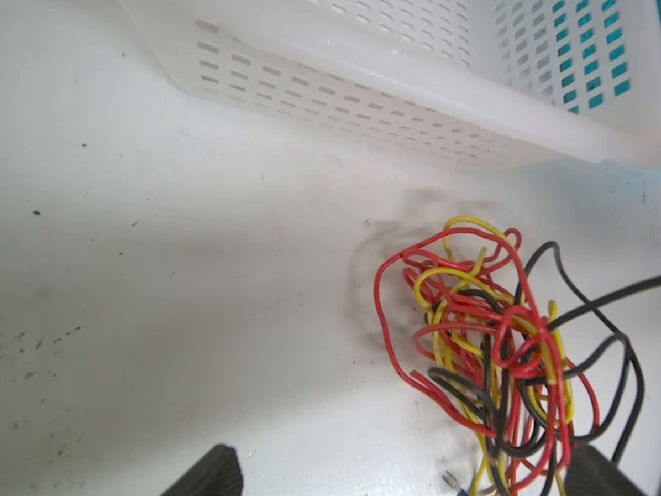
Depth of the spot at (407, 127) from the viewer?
7.0 inches

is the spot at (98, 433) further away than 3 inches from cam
yes

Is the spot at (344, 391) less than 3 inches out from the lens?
no

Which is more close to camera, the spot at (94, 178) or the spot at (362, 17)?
the spot at (94, 178)

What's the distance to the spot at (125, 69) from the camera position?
7.6 inches

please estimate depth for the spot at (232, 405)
6.8 inches

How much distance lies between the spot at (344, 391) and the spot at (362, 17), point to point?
8.3 inches

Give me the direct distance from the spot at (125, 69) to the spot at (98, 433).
5.8 inches

